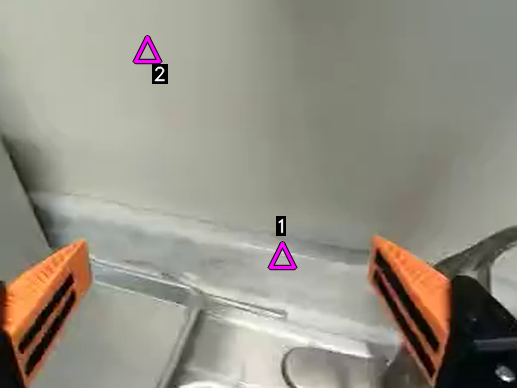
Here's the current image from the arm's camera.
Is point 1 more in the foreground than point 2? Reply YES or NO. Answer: NO.
